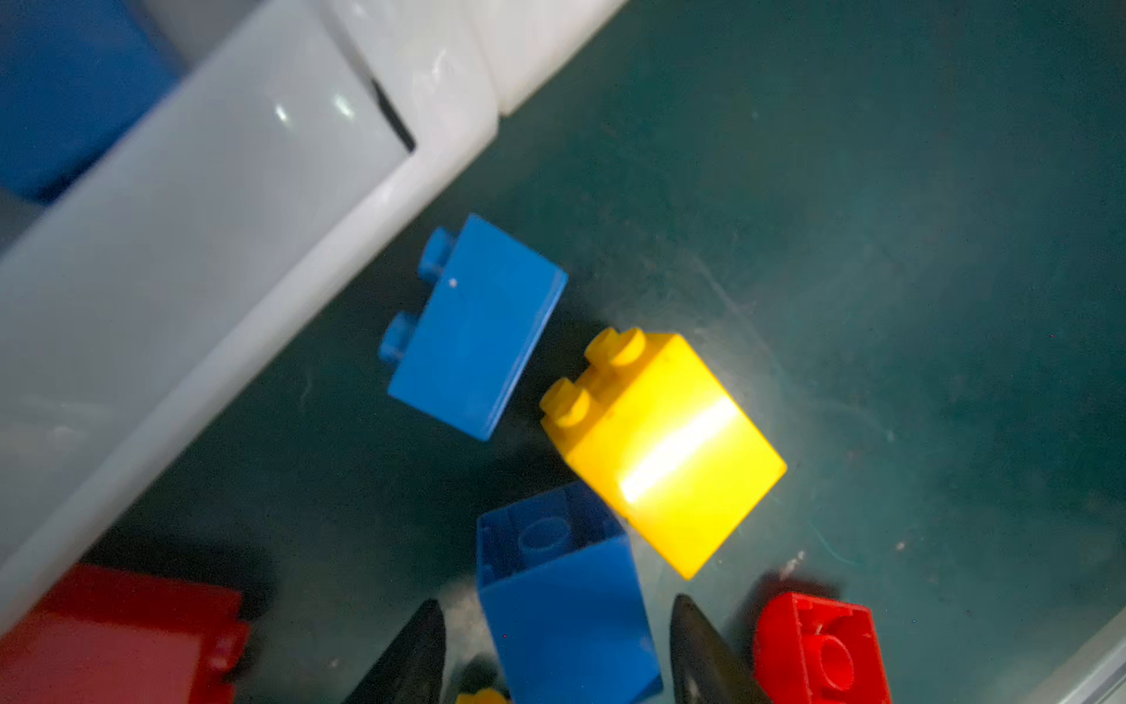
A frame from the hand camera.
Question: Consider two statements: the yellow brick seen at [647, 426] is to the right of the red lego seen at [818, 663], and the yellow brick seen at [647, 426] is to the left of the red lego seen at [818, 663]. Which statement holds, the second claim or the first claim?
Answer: the second claim

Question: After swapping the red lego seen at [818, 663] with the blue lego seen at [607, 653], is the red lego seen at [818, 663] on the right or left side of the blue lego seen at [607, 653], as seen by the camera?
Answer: left

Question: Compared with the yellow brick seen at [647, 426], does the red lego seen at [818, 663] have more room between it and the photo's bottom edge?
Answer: no

